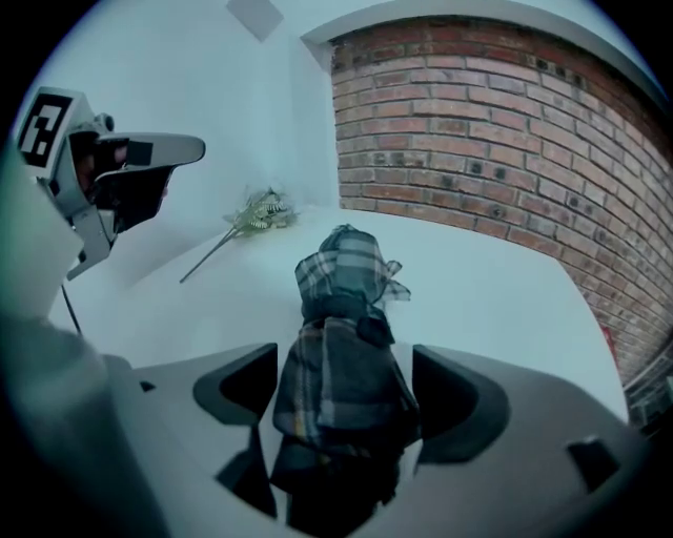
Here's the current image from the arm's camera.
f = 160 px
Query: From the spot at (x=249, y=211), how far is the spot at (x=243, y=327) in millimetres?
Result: 267 mm.
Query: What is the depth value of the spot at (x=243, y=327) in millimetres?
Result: 142 mm.
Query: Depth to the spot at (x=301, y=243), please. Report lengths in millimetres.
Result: 284 mm.
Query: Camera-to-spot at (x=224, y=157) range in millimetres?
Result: 380 mm.
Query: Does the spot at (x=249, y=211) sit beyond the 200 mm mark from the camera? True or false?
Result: True.
